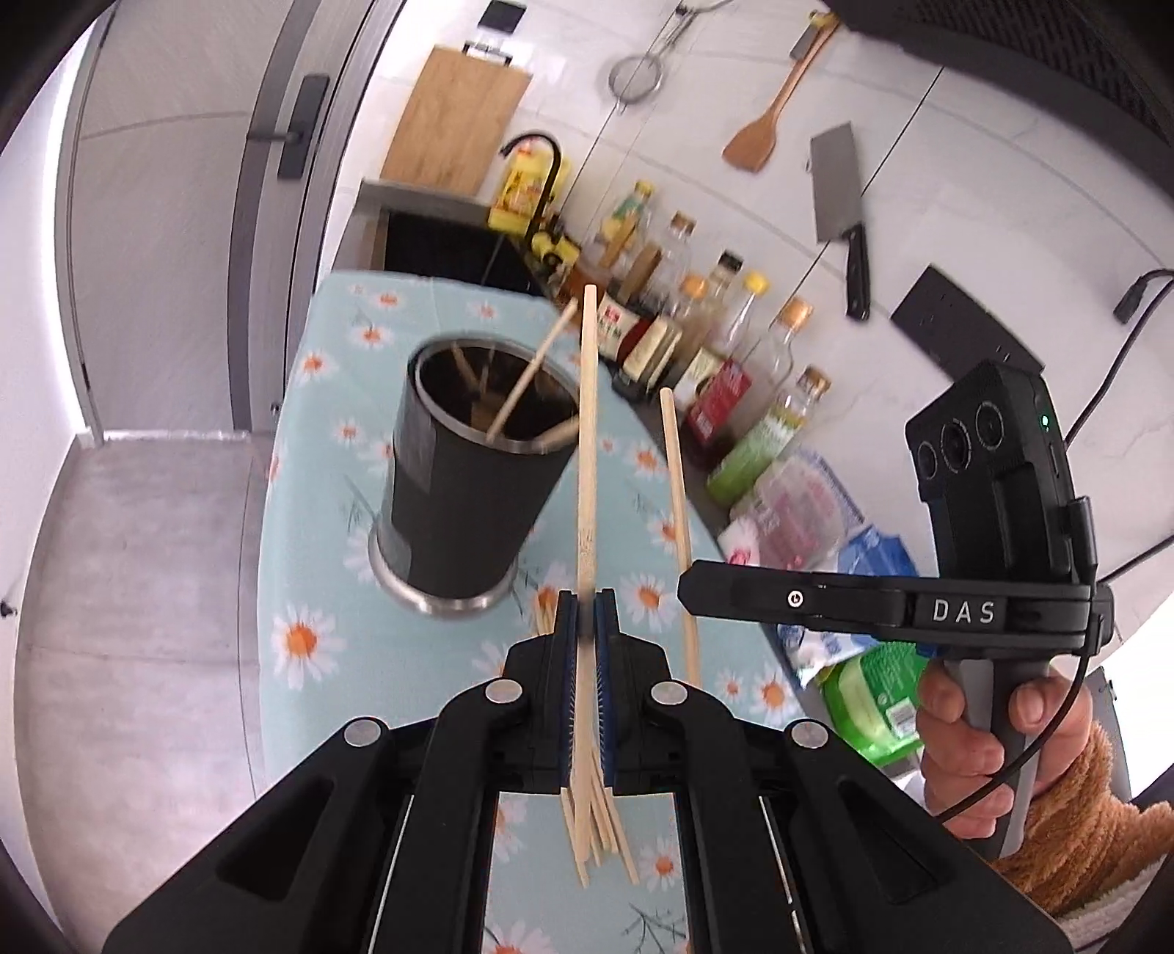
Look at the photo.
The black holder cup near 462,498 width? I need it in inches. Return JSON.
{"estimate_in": 3.7}
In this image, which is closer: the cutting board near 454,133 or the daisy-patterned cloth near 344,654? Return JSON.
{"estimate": "daisy-patterned cloth"}
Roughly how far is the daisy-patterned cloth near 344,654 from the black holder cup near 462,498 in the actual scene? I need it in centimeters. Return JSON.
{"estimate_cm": 14.1}
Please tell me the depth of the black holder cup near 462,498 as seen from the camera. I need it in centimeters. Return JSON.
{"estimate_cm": 23.3}
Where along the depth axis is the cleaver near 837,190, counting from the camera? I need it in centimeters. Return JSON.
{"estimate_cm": 42.0}
